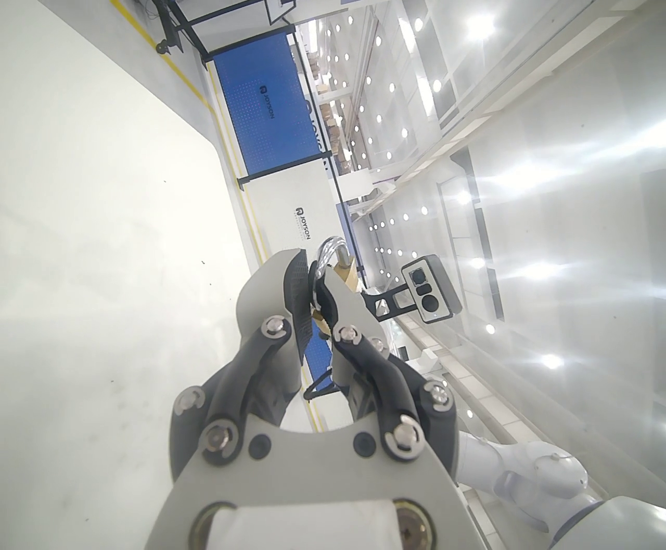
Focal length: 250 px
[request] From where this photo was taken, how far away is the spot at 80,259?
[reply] Approximately 0.21 m
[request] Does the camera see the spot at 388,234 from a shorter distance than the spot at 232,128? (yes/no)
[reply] No
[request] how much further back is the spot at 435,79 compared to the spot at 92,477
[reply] Approximately 3.86 m
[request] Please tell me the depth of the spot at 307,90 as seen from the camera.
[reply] Approximately 2.97 m
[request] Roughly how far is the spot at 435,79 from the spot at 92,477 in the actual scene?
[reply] Approximately 5.58 m
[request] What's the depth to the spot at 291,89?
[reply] Approximately 2.97 m
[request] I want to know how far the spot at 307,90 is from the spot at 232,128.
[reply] Approximately 1.04 m
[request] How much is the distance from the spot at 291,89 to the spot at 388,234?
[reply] Approximately 5.09 m
